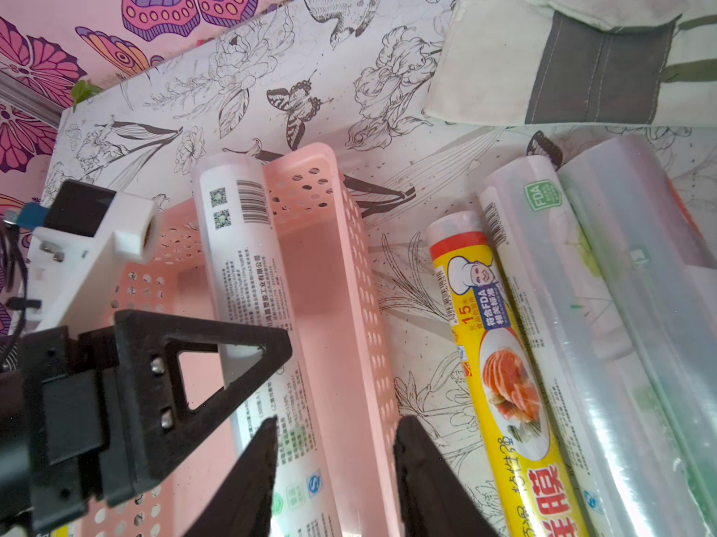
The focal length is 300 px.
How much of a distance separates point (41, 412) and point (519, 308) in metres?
0.24

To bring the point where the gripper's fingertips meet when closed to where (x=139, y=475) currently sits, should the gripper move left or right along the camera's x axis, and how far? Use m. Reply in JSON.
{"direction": "left", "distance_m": 0.076}

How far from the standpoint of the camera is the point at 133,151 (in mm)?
433

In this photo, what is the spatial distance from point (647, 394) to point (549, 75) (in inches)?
8.79

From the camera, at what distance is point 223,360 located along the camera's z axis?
0.17 meters

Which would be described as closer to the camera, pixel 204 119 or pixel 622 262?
pixel 622 262

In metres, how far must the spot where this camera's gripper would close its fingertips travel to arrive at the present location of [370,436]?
0.16

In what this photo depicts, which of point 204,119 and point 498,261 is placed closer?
point 498,261

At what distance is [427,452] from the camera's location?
0.08 m

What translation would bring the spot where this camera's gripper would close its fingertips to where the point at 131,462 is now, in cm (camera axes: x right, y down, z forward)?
(-7.9, 1.9, 1.2)

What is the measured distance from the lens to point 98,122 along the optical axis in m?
0.48

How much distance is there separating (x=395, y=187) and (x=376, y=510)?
244 millimetres

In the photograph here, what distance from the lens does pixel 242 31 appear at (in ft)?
1.33

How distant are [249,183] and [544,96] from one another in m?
0.24

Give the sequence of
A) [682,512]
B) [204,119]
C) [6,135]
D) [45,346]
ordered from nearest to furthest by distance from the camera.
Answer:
[45,346], [682,512], [204,119], [6,135]

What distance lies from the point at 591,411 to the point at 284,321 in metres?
0.17

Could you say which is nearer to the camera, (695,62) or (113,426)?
(113,426)

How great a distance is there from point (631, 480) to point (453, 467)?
0.10m

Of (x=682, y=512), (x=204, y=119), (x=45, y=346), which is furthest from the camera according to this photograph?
(x=204, y=119)

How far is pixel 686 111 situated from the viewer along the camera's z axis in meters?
0.22

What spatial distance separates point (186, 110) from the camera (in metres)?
0.41

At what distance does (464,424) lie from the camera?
22.4 centimetres

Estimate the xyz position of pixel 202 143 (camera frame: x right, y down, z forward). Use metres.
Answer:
(-0.207, -0.154, 0.384)

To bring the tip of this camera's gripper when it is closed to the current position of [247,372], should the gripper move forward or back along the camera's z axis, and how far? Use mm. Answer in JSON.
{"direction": "forward", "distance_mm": 50}

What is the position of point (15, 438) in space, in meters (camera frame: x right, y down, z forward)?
(-0.128, 0.059, 0.104)

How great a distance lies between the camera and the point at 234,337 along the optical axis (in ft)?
0.48

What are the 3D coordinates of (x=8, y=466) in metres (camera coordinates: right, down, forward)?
(-0.130, 0.068, 0.104)
